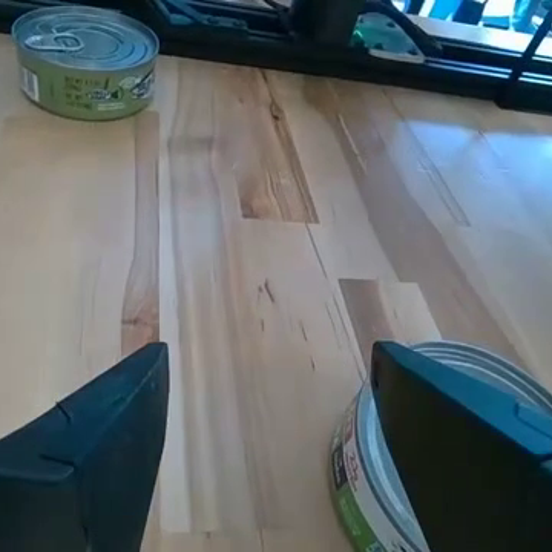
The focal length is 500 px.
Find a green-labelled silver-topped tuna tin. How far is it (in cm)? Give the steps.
Location: (86, 46)
Edges: (20, 63), (154, 63)
Size in the image = 154 - 20 = 134 px
Real size ≈ 7.8 cm
Distance from the camera = focal length * real size / size in the image = 500 * 7.8 / 134 = 29.1 cm
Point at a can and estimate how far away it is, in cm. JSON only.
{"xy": [376, 514], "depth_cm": 14.8}
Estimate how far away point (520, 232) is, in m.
0.306
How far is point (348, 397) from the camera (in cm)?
20.3
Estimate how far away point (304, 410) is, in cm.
19.6
